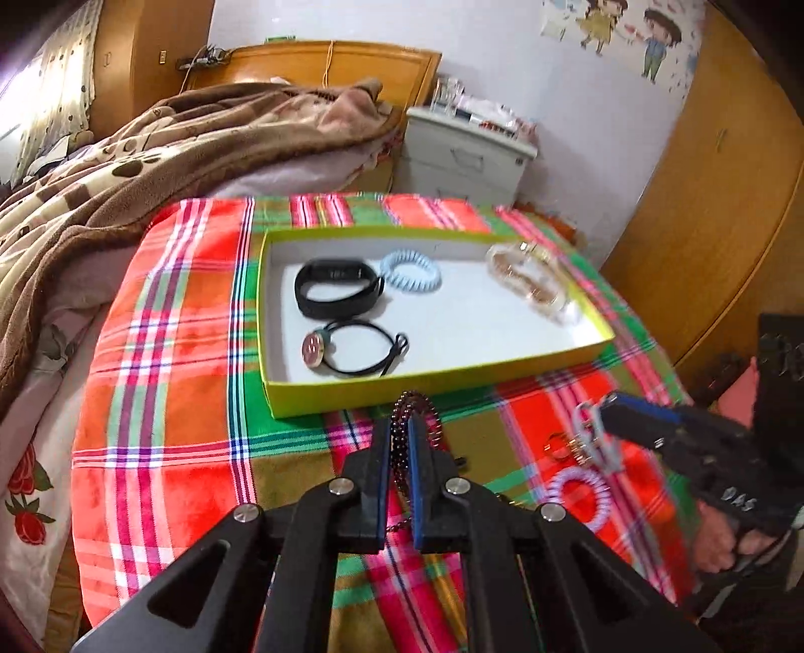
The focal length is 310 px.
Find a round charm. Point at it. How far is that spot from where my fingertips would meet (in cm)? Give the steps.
Where the fingertips would meet: pixel (397, 426), depth ≈ 13.1 cm
Round charm: pixel (314, 343), depth ≈ 17.6 cm
Forward = object depth - fingertip depth = 17.6 - 13.1 = 4.5 cm
Right of the fingertips ≈ -4.8 cm
Down from the fingertips ≈ -3.6 cm
Total distance = √(forward² + right² + down²) = √(4.5² + (-4.8)² + (-3.6)²) = 7.5 cm
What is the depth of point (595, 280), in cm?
36.0
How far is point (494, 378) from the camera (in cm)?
19.4
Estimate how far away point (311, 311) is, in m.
0.202
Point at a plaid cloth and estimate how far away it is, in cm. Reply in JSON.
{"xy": [180, 438], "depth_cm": 13.1}
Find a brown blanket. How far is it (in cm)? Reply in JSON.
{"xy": [202, 123], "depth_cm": 60.5}
